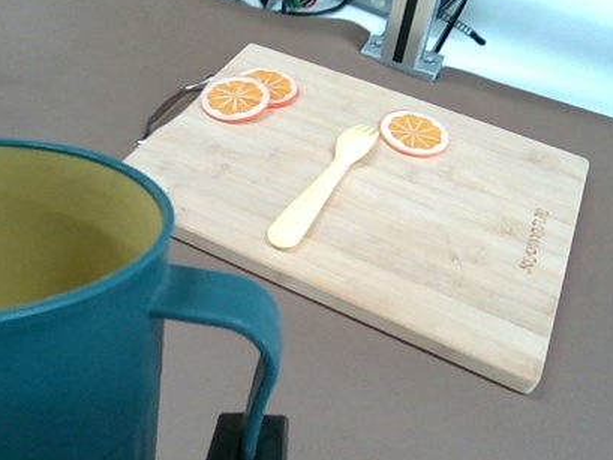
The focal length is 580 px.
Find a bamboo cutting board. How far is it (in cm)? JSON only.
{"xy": [441, 249], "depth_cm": 41.1}
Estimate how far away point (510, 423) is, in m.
0.348
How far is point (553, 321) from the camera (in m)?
0.398
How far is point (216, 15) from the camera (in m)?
0.621
